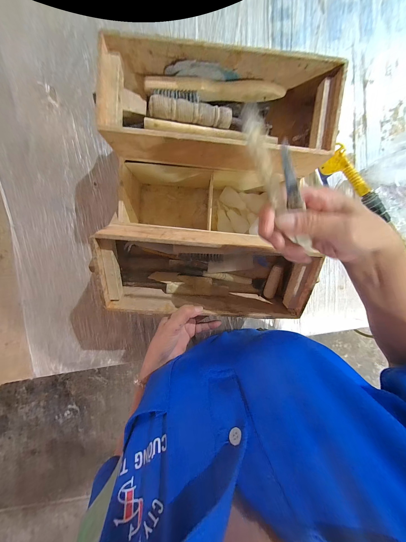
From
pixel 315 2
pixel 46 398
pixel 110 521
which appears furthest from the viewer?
pixel 46 398

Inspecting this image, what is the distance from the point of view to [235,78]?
273mm

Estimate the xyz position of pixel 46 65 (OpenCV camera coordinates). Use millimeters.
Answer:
(-326, -428, 404)

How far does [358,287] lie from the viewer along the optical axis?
24.0cm

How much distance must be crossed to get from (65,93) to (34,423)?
1.656 meters

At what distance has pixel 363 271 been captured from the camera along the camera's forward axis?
220mm

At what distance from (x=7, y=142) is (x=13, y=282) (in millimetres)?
304

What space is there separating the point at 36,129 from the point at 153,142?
1.138ft

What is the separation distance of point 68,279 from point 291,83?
543mm

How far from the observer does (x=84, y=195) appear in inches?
16.67

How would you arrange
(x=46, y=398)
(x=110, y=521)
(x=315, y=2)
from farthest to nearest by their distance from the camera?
(x=46, y=398) → (x=315, y=2) → (x=110, y=521)

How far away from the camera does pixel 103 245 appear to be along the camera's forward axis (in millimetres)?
255

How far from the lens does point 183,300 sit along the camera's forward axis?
1.058 feet

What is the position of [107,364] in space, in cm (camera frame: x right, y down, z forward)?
(-22.6, 22.2, 46.1)

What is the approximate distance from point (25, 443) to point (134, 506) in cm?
166.4

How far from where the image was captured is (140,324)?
454 millimetres

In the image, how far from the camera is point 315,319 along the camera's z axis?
0.465 meters

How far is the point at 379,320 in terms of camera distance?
0.815 ft

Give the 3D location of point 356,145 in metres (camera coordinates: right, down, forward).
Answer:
(0.330, -0.270, 0.417)

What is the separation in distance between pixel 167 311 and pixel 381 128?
579 mm

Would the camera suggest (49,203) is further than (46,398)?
No

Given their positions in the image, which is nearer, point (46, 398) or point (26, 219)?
point (26, 219)
